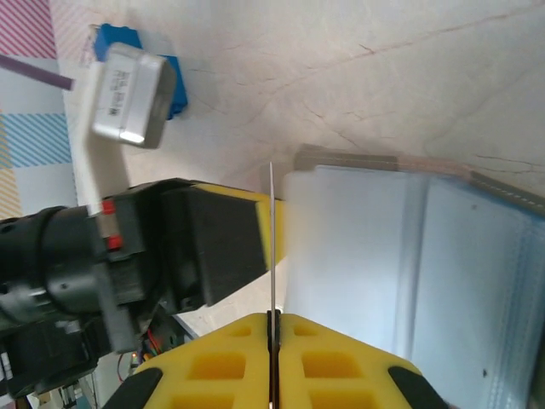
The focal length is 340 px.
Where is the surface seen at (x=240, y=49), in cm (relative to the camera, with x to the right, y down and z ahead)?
(-1.8, -9.9, 21.1)

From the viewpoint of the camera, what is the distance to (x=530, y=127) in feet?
0.38

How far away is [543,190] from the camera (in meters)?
0.12

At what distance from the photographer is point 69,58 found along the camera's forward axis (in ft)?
1.50

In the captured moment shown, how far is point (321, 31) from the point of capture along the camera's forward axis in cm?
16.6

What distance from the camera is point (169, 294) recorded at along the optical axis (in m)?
0.17

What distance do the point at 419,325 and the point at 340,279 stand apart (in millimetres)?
46

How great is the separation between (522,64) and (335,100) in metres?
0.08

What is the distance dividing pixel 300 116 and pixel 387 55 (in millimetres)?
56

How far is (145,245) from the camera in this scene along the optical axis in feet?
0.45

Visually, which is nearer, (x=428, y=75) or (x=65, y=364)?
(x=428, y=75)

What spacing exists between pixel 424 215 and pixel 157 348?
0.37m

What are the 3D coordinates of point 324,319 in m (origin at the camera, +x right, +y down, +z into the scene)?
(0.034, 0.070, 0.205)

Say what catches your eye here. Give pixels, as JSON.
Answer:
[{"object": "credit cards", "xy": [272, 230]}]

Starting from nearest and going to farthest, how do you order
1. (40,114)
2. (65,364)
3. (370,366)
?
(370,366) → (65,364) → (40,114)

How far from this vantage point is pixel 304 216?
7.84 inches

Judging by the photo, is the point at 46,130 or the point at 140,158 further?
the point at 46,130

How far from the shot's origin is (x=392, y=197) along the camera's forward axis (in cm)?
15.7
